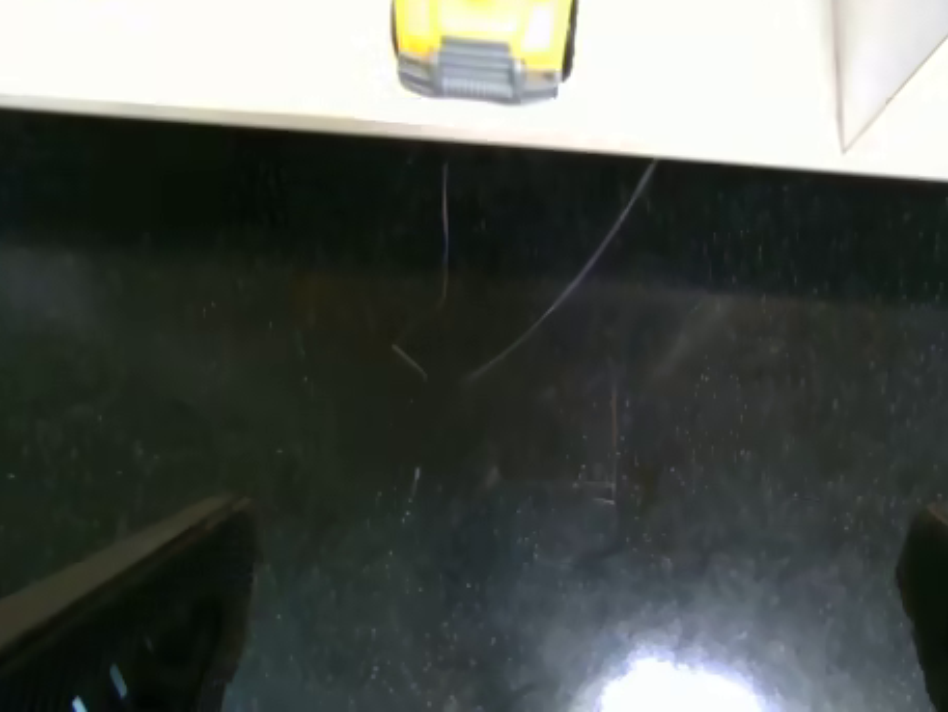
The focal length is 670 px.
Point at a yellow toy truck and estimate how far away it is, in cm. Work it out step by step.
Position in the image: (482, 15)
Endpoints: (393, 34), (573, 34)
Size in the image = 573 - 393 = 180 px
Actual size ≈ 5.8 cm
Depth = focal length · actual size / size in the image = 670 · 5.8 / 180 = 21.6 cm
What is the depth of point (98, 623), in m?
0.069
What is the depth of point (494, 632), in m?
0.286
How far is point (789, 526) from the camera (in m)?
0.302
